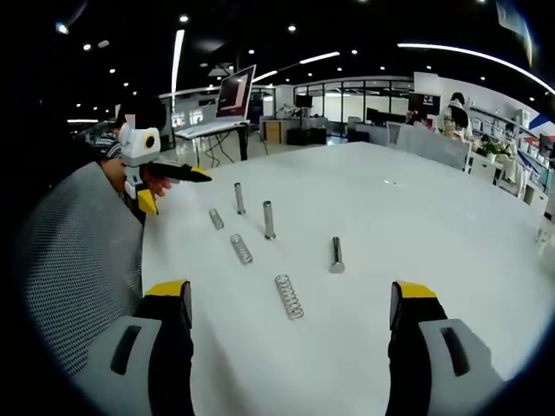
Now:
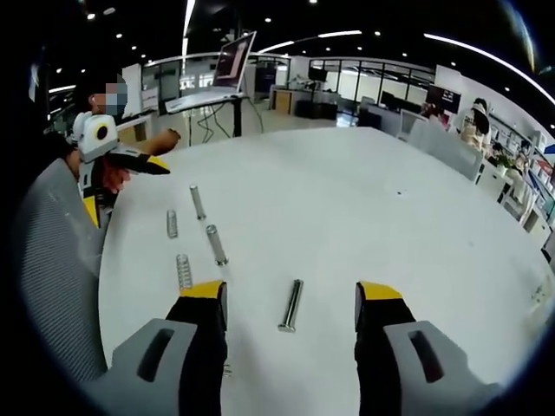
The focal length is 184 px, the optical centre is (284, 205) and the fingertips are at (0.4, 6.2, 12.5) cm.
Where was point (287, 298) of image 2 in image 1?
[331, 249]
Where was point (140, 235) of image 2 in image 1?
[186, 231]
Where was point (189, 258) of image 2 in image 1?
[242, 237]
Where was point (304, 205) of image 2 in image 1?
[323, 197]
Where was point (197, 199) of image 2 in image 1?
[239, 196]
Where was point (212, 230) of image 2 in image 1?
[267, 203]
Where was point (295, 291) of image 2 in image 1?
[336, 243]
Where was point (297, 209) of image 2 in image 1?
[317, 200]
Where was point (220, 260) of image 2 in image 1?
[269, 235]
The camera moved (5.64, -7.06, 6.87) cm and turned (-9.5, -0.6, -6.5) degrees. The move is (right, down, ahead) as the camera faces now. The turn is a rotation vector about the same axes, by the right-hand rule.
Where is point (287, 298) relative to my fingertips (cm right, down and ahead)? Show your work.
Match in image 1: (331, 249)
Lens distortion: too large to triangulate
Estimated depth ≈ 18.0 cm
Right of the camera ≈ 0.3 cm
Down from the camera ≈ 10.1 cm
Offset = (right, down, depth) - fingertips = (0.3, 10.1, 18.0) - (0.4, 6.2, 12.5) = (-0.1, 3.9, 5.5) cm
Between the fingers? no
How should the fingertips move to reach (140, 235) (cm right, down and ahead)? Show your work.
Match in image 1: (186, 231)
Lens distortion: too large to triangulate
Estimated depth ≈ 22.8 cm
Right of the camera ≈ -23.3 cm
Down from the camera ≈ 4.9 cm
Offset = (right, down, depth) - fingertips = (-23.3, 4.9, 22.8) - (0.4, 6.2, 12.5) = (-23.7, -1.3, 10.3) cm
Between the fingers? no
